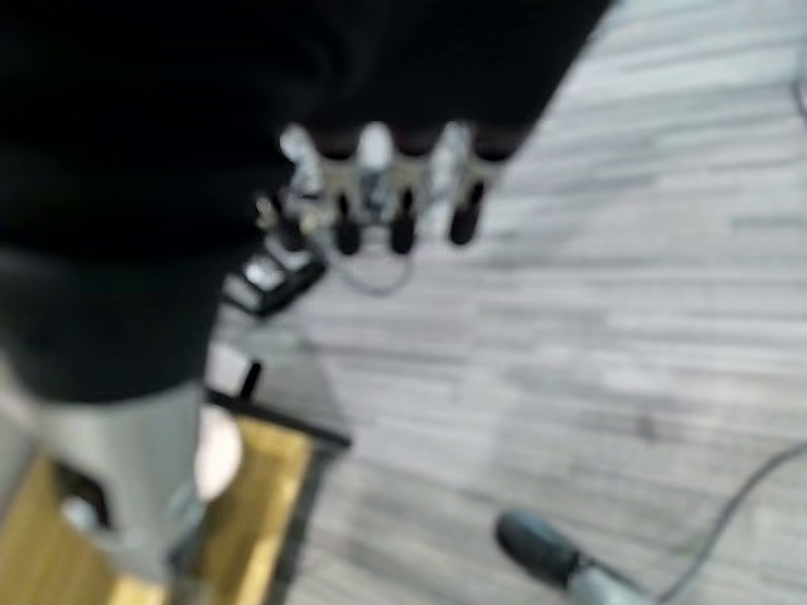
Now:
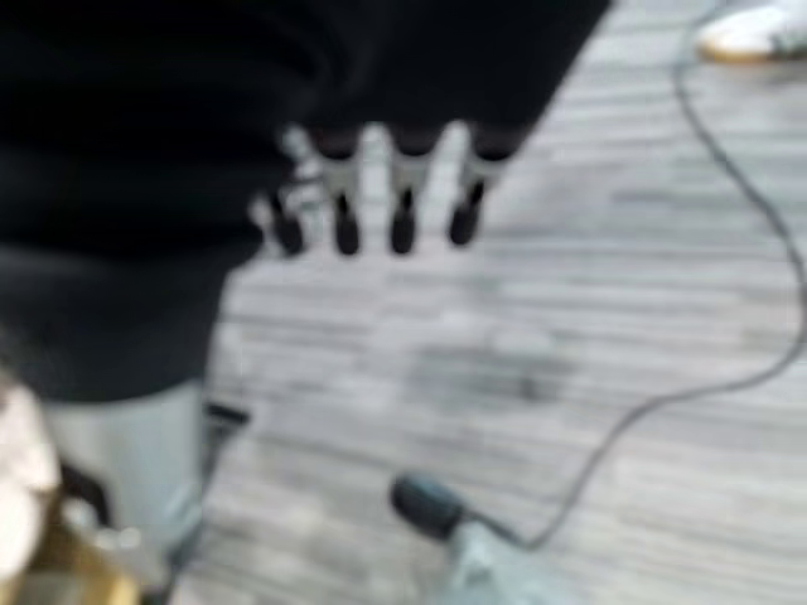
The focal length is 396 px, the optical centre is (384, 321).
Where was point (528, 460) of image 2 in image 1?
[650, 506]
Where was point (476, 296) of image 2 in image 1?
[580, 328]
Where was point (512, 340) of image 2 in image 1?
[624, 375]
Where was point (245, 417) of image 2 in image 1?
[346, 442]
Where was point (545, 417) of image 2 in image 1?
[667, 460]
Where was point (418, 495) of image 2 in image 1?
[526, 535]
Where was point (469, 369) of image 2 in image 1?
[577, 405]
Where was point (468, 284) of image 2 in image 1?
[570, 315]
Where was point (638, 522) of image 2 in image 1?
[781, 579]
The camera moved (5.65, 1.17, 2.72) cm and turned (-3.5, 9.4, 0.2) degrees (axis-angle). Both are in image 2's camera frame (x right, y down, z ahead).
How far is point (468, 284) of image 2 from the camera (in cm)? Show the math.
Same point in image 1: (570, 315)
Lens distortion: small
Corrected for the turn = (570, 315) rotated by (3.5, -9.4, -0.2) degrees = (496, 291)
Shift in x = 496 − 468 = 28 px
Pixels from centre = 496 − 384 = 112 px
Depth = (focal length × move right − pixels from centre × move ahead) ÷ shift = (396 × 5.65 − 112 × 2.72) ÷ 28 = (2237.4 − 304.64) ÷ 28 = 1932.76 ÷ 28 = 69.0 cm
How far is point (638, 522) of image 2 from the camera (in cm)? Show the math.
Same point in image 1: (781, 579)
Lens distortion: too large to triangulate
Depth by eye ≈ 50.7 cm
